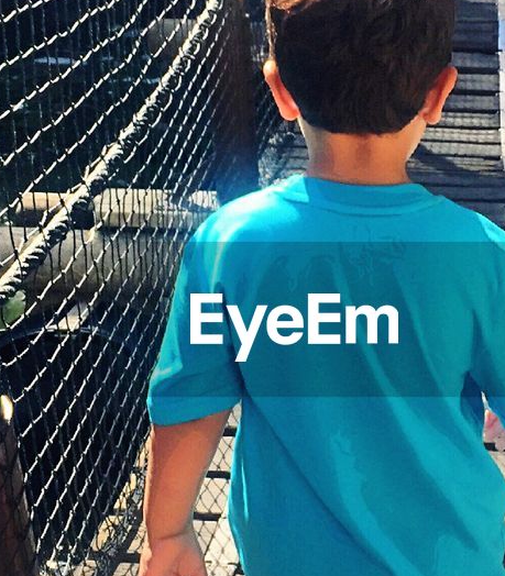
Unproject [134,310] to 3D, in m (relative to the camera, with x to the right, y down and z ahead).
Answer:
(-0.42, 0.08, 4.62)

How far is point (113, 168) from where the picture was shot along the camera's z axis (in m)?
3.00

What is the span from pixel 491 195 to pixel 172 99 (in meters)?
1.97

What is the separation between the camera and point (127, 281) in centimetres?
472

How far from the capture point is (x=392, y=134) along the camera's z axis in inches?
60.6

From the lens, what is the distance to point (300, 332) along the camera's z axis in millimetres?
1586

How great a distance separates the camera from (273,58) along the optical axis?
1.54m

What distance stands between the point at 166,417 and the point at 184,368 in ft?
0.24

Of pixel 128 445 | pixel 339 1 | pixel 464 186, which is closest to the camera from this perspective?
pixel 339 1

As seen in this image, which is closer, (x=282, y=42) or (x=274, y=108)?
(x=282, y=42)

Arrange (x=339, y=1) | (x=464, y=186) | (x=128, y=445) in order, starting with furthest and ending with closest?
(x=464, y=186) → (x=128, y=445) → (x=339, y=1)

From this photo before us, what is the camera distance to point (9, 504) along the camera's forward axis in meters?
2.24

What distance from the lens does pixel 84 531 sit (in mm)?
2941

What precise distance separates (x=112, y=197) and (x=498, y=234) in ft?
8.20

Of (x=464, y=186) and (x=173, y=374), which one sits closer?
(x=173, y=374)

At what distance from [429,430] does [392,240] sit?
0.26 m

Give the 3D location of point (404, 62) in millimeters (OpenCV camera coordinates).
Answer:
(175, -260, 1477)

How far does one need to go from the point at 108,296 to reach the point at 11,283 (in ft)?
10.1

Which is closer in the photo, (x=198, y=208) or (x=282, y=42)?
(x=282, y=42)

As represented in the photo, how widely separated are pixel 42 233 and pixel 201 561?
2.77 ft

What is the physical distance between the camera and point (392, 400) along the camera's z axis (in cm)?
159

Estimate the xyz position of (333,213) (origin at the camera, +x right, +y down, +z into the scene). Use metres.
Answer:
(0.10, -0.09, 1.55)

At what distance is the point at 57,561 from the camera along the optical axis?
2880 millimetres
